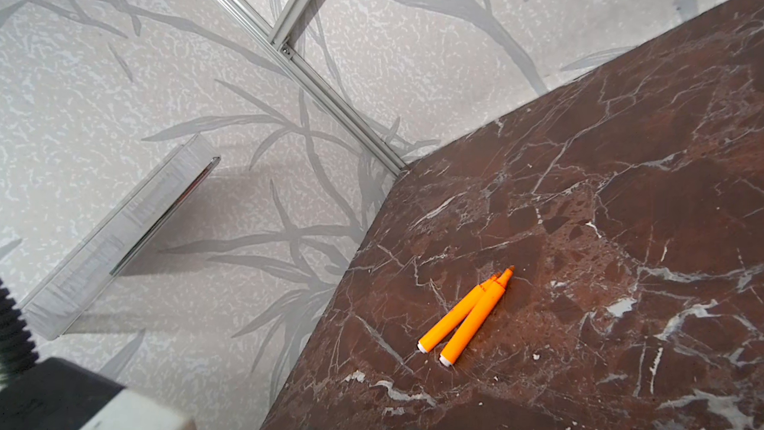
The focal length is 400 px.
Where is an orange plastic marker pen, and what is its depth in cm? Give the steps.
Pixel: (494, 286)
Opposite edges: (446, 365), (500, 276)
Span in the image = sqrt((500 - 446)^2 + (365 - 276)^2) = 104 px
Physical span ≈ 10.6 cm
Distance = focal length * physical span / span in the image = 400 * 10.6 / 104 = 40.8 cm
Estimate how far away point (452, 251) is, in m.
0.557
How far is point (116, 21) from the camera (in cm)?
74.3
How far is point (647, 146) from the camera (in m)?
0.400
